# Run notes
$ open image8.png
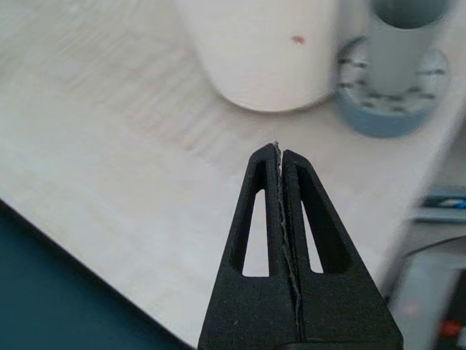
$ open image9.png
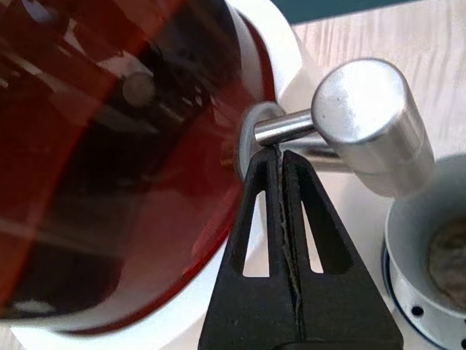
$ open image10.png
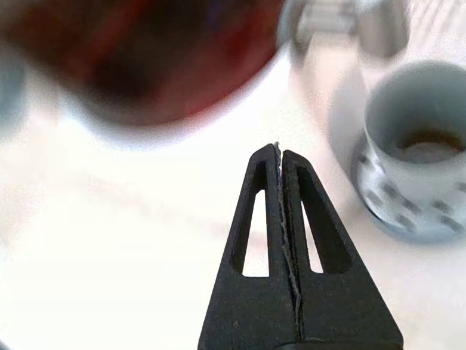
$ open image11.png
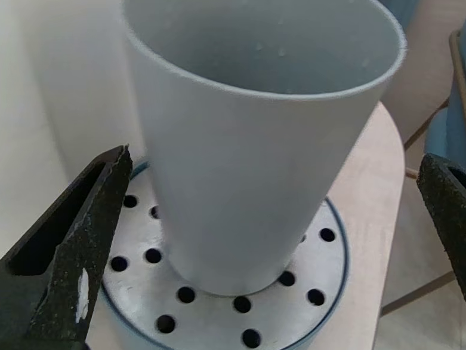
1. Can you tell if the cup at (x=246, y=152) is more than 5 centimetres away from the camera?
yes
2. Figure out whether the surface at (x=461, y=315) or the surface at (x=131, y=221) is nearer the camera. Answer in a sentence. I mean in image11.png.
That would be the surface at (x=131, y=221).
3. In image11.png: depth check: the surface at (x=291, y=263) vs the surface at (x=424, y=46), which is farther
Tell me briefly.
the surface at (x=424, y=46)
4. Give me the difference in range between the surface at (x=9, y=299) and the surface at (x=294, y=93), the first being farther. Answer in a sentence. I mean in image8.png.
That's about 33.7 centimetres.
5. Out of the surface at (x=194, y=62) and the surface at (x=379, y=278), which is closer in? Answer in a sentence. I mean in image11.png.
That would be the surface at (x=194, y=62).
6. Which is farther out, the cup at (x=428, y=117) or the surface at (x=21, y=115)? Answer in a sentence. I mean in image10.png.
I'd go with the surface at (x=21, y=115).
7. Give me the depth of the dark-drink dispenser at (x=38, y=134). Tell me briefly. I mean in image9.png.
11.2 centimetres, roughly.
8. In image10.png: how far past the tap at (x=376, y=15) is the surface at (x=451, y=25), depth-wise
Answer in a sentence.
It's 24.8 centimetres deeper.
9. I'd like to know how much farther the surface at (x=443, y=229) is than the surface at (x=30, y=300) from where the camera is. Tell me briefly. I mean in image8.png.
31.1 centimetres, approximately.
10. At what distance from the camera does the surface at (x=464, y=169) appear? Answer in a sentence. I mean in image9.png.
It's roughly 19.2 centimetres from the lens.
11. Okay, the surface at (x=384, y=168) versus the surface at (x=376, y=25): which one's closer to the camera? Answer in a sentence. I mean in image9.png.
The surface at (x=384, y=168) is nearer the lens.
